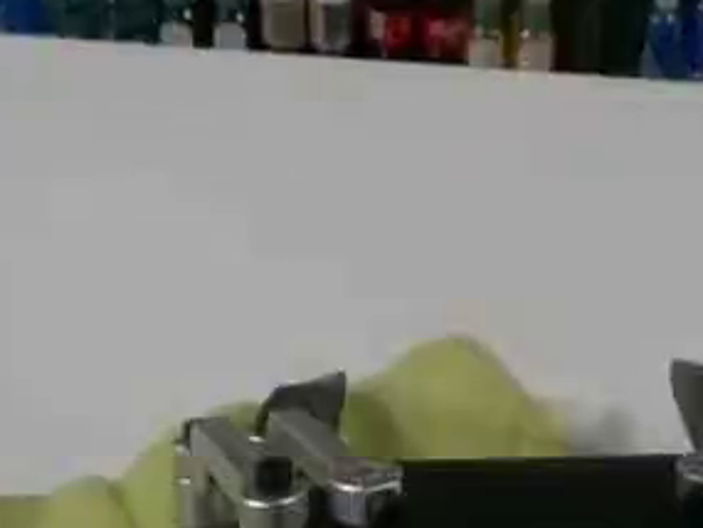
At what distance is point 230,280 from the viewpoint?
0.285 metres

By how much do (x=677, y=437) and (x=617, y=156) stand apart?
15.4 cm

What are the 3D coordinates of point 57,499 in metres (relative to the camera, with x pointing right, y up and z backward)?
(-0.070, -0.057, -0.217)

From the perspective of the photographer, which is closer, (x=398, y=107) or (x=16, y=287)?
(x=16, y=287)

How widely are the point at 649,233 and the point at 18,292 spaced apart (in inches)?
8.64

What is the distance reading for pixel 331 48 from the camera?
115.7 cm

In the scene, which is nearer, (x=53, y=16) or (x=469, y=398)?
(x=469, y=398)

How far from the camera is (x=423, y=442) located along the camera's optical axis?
226mm

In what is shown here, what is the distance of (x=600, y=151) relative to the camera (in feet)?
1.131

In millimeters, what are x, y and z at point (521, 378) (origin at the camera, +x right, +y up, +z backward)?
(52, -34, -243)

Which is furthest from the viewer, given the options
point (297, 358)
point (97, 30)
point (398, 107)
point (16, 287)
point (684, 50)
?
point (97, 30)

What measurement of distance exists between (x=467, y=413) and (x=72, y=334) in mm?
123

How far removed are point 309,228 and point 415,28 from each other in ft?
2.871

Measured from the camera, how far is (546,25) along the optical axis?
1102 millimetres

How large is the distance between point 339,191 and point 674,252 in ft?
0.429

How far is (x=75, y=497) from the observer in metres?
0.216

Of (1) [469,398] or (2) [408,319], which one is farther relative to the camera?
(2) [408,319]

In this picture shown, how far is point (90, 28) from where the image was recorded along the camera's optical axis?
1196 millimetres

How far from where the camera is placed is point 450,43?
1121 mm

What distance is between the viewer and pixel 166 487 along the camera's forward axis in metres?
0.218

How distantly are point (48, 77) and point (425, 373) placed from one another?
25.3cm

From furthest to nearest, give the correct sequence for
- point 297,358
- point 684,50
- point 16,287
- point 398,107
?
point 684,50 → point 398,107 → point 16,287 → point 297,358

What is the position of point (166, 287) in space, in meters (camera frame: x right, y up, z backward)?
(-0.059, -0.007, -0.283)
